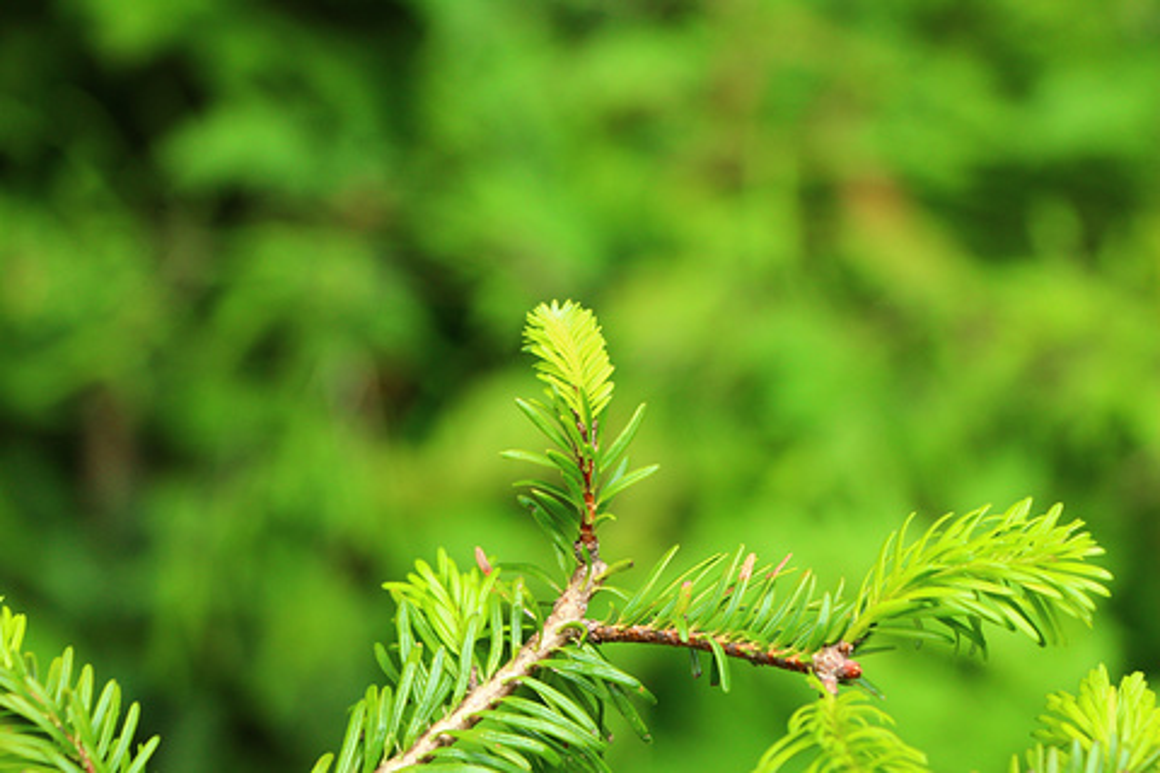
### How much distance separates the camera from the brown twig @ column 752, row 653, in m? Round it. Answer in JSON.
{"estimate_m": 0.39}

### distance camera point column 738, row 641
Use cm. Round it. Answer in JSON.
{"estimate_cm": 39}

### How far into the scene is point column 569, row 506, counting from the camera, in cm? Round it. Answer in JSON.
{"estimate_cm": 42}

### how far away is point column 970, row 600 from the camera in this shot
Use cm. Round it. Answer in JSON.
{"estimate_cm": 38}

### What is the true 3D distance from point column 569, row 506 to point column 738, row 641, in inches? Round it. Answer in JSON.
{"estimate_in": 2}

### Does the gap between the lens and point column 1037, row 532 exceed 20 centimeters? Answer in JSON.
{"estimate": true}

